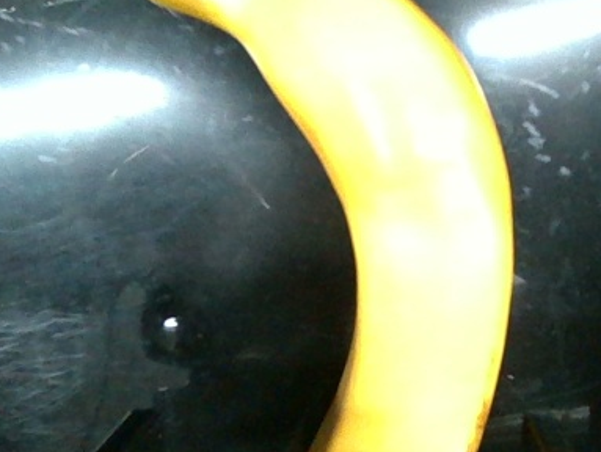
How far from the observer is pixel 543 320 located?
0.16 meters

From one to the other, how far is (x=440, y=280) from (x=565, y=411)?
0.08m

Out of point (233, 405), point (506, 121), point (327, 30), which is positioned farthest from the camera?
point (233, 405)

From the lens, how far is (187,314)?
16.9cm

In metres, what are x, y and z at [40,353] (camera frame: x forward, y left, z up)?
(0.176, 0.070, -0.035)

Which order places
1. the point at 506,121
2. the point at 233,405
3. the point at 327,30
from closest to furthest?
the point at 327,30 < the point at 506,121 < the point at 233,405

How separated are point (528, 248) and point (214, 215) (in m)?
0.08

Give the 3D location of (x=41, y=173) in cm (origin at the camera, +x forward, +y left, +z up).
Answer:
(16.7, 6.6, 1.4)

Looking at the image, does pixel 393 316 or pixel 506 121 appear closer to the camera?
pixel 393 316

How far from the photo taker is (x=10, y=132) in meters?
0.17

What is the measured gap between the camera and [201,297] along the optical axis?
0.17 meters

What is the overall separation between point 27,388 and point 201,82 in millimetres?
97

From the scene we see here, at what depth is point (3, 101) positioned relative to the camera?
0.540 feet

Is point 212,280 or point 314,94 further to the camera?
point 212,280

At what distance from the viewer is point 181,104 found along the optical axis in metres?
0.16

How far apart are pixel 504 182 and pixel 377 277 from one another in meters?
0.03

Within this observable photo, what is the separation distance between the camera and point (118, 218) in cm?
16.7

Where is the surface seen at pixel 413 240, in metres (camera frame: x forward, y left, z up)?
(0.120, -0.023, -0.003)

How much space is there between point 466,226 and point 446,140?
0.02 m

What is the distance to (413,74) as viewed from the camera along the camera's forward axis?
0.12 metres

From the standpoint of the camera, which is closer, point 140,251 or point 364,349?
point 364,349

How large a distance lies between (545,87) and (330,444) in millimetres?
102

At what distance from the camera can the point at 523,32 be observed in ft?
0.49
